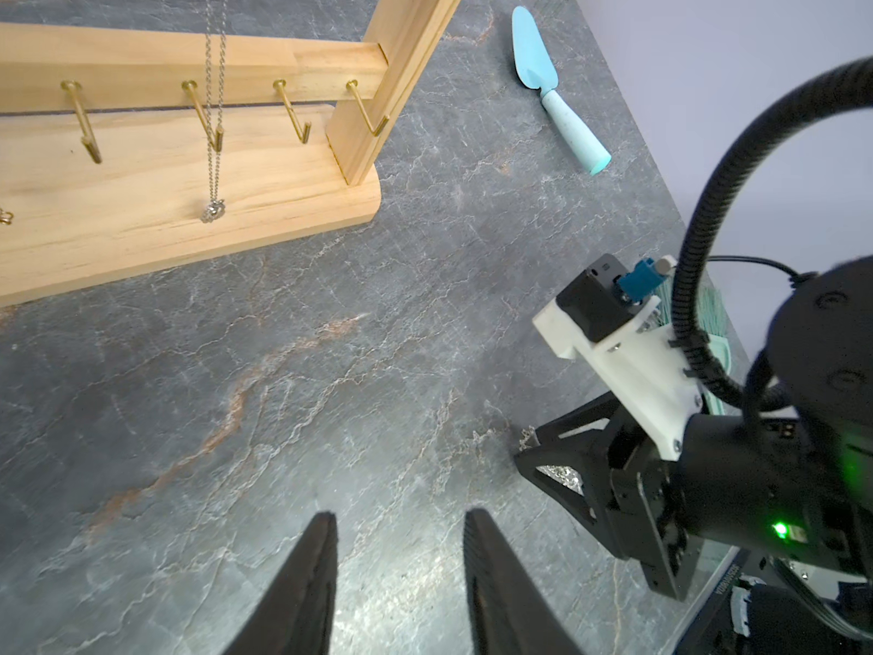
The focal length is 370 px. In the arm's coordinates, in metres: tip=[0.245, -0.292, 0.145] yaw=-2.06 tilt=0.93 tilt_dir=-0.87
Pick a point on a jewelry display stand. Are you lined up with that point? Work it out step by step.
Jewelry display stand: at (107, 221)
Spot straight below the gripper: (291, 502)
Offset right in the picture ≈ -0.111 m
Offset up in the picture ≈ 0.129 m
Picture right, in the arm's axes = (cos(yaw), sin(yaw)) = (cos(-2.06), sin(-2.06)) = (-0.470, -0.883)
Picture up, in the arm's axes = (-sin(yaw), cos(yaw)) = (0.883, -0.470)
Move = offset right × picture right + offset up × picture up = -0.111 × (-0.470, -0.883) + 0.129 × (0.883, -0.470) = (0.166, 0.037) m
New position = tip + move = (0.245, -0.292) + (0.166, 0.037) = (0.411, -0.255) m
Distance to move = √(0.166² + 0.037²) = 0.170 m
Lined up (within 0.02 m)? 0.170 ≥ 0.02, so no
